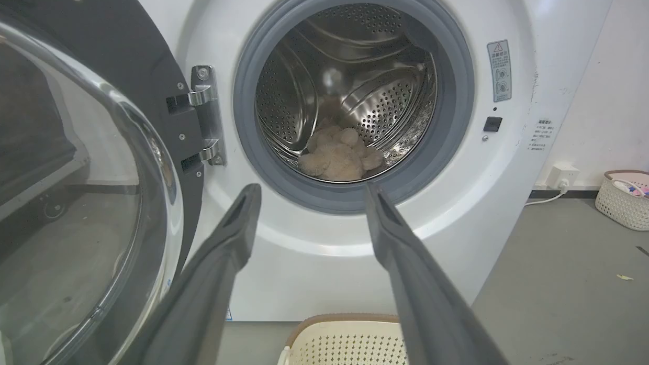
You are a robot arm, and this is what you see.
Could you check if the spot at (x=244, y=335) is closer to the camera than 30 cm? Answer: no
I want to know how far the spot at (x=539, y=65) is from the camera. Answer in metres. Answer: 0.316
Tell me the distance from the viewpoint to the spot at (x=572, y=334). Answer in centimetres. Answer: 58.9
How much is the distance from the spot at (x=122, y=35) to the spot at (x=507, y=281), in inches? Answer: 37.4
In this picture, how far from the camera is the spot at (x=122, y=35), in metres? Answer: 0.207
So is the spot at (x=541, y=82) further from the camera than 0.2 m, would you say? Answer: yes
